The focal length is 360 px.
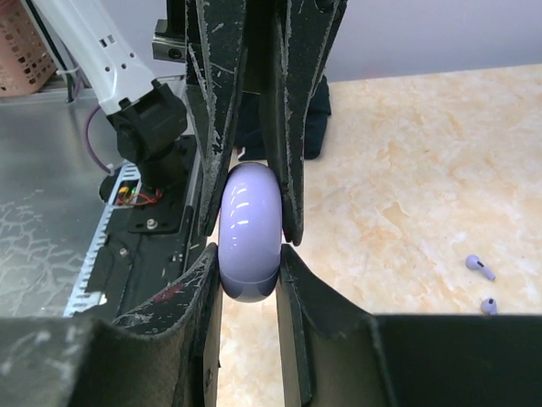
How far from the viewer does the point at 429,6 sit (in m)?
0.64

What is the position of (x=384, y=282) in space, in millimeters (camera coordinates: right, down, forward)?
(127, 88, 401)

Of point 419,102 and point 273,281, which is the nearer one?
point 273,281

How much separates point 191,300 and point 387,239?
0.39 m

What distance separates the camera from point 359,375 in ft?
0.14

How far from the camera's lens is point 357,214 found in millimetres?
467

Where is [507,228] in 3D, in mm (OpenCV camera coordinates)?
(283, 30, 432)

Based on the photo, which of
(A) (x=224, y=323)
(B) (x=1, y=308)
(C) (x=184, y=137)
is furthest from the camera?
(C) (x=184, y=137)

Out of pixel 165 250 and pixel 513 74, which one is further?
pixel 513 74

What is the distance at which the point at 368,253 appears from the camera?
427 millimetres

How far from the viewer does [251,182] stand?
118mm

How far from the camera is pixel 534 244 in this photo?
415 millimetres

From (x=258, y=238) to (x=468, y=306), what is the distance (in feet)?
1.15

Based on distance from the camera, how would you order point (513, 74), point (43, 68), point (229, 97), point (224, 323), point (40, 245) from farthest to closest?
1. point (43, 68)
2. point (513, 74)
3. point (40, 245)
4. point (224, 323)
5. point (229, 97)

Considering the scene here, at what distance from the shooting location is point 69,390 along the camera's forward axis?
32 mm

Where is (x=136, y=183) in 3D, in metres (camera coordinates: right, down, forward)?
(-0.204, -0.030, 0.541)

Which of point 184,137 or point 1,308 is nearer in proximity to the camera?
point 1,308

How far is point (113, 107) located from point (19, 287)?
0.25 meters

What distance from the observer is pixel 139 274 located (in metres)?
0.43

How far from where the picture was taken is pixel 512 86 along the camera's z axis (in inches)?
24.27

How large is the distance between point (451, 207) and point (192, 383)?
459 mm

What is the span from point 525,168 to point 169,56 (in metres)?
0.51

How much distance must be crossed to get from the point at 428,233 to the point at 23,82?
0.82 m
